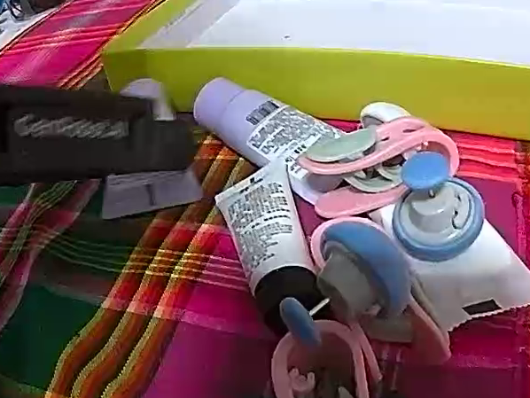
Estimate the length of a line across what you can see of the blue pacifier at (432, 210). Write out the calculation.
Physical size ≈ 2.6 cm
Edge pixels: (402, 178), (466, 247)
Size in the image = sqrt((466 - 402)^2 + (247 - 178)^2) = 94 px
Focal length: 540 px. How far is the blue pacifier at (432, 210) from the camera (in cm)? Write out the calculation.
Depth = focal length * physical size / size in the image = 540 * 2.6 / 94 = 14.9 cm
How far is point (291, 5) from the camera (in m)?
0.313
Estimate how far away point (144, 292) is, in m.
0.161
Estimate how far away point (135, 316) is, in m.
0.155
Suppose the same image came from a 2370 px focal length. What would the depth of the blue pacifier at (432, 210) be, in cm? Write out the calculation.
Depth = focal length * physical size / size in the image = 2370 * 2.6 / 94 = 65.6 cm
